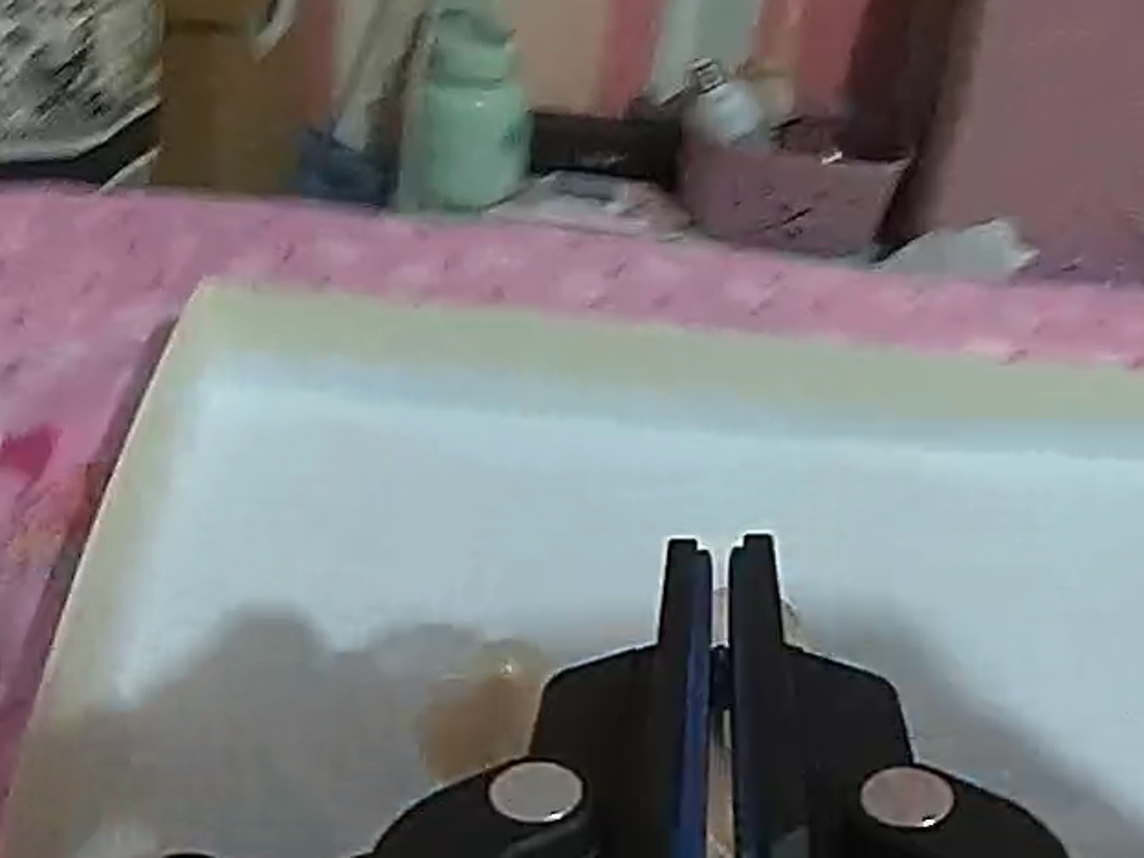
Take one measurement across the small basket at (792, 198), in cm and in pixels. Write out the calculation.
True size ≈ 18.7 cm
Opposite edges: (681, 173), (888, 210)
Size in pixels = √((888 − 681)² + (210 − 173)²) = 210 px
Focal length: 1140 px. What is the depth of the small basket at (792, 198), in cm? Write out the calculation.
Depth = focal length × true size ÷ size in pixels = 1140 × 18.7 ÷ 210 = 101.5 cm
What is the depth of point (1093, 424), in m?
0.330
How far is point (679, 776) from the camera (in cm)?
8.4
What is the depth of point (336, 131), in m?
1.001
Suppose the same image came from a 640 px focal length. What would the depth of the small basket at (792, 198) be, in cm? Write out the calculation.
Depth = focal length × true size ÷ size in pixels = 640 × 18.7 ÷ 210 = 57.0 cm
